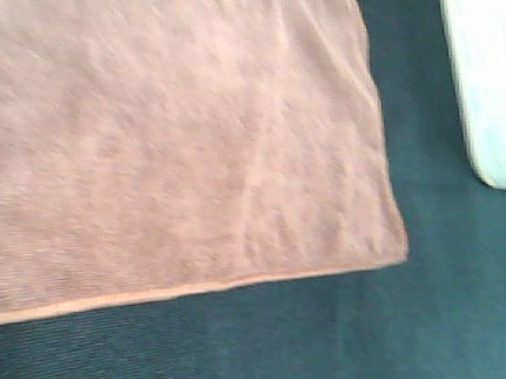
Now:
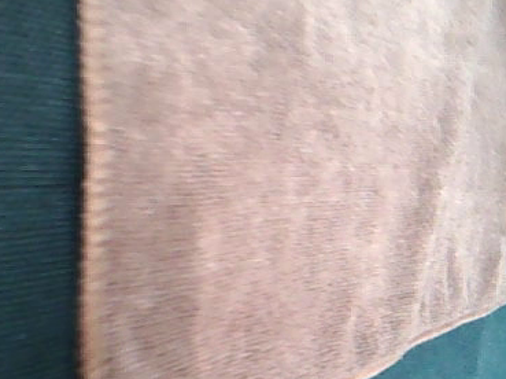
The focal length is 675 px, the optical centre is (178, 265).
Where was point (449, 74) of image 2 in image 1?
[247, 90]
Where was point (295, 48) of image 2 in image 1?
[82, 66]
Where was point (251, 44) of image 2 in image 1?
[42, 62]
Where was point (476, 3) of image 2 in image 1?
[270, 43]
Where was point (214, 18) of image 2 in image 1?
[8, 46]
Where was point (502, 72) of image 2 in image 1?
[316, 92]
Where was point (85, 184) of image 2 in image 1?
out of view
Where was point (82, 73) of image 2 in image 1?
out of view
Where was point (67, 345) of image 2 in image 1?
out of view
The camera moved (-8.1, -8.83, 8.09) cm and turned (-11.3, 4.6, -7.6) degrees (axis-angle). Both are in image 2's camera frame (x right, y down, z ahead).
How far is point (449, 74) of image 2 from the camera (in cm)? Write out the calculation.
In image 1: (247, 90)
Lens distortion: small
Without the rotation = (247, 90) rotated by (11.3, -4.6, 7.6) degrees = (229, -52)
Parallax in x = 229 - 449 = -220 px
Pixels from centre = 229 - 178 = 51 px
Depth = (focal length * move right - pixels from centre * move ahead) / parallax = (675 * (-8.1) - 51 * 8.09) / (-220) = (-5467.5 - 412.59) / (-220) = -5880.09 / (-220) = 26.7 cm
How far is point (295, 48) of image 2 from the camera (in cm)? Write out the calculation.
In image 1: (82, 66)
Lens distortion: small
Without the rotation = (82, 66) rotated by (11.3, -4.6, 7.6) degrees = (55, -110)
Parallax in x = 55 - 295 = -240 px
Pixels from centre = 55 - 178 = -123 px
Depth = (focal length * move right - pixels from centre * move ahead) / parallax = (675 * (-8.1) - (-123) * 8.09) / (-240) = (-5467.5 - (-995.07)) / (-240) = -4472.43 / (-240) = 18.6 cm
